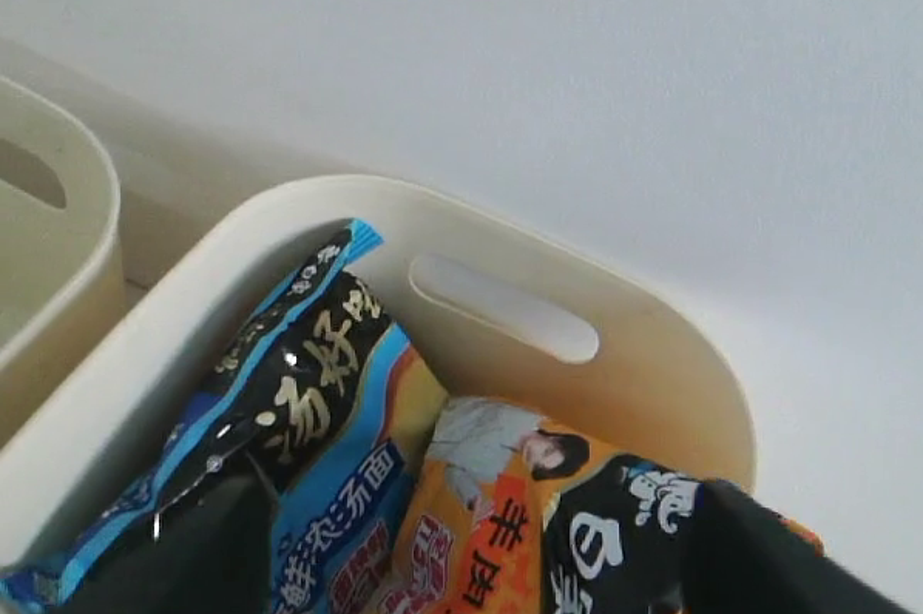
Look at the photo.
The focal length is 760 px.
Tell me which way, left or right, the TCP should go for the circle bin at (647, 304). right
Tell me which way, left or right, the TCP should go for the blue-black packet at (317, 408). left
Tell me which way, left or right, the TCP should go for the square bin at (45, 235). left
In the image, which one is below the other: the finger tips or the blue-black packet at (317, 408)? the finger tips
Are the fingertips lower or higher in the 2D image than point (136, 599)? higher
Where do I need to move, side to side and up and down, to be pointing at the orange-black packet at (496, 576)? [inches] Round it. right by 0 inches / down by 3 inches
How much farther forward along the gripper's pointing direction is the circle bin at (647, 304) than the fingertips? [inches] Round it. 5 inches
